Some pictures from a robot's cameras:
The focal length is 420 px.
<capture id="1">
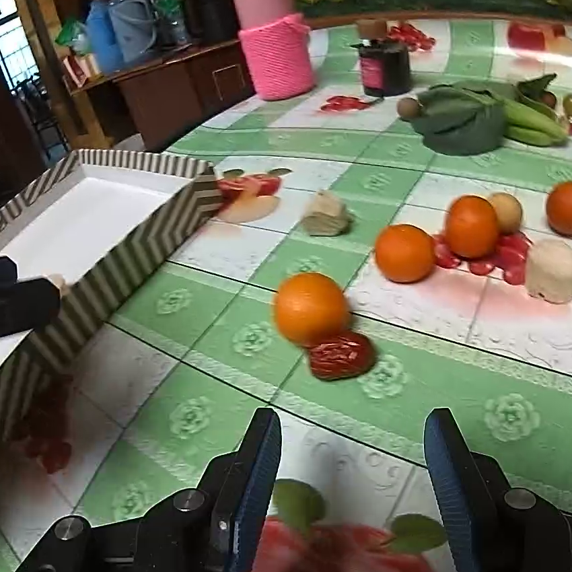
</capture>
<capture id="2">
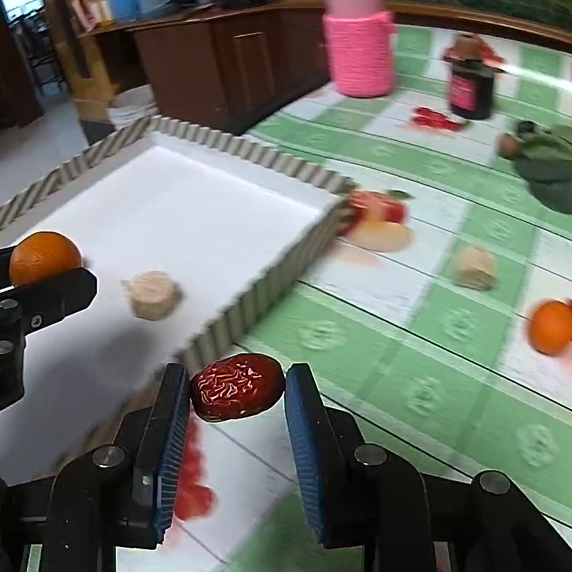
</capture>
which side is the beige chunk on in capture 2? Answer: Left.
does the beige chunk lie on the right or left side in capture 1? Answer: Right.
